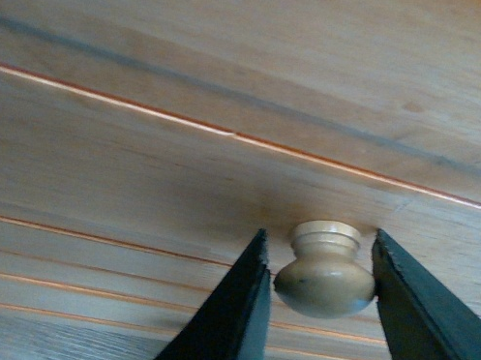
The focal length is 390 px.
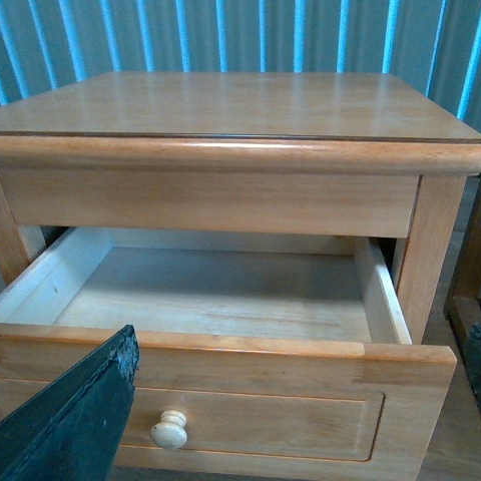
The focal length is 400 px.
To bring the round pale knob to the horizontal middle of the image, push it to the right.
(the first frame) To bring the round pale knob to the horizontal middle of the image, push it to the left.
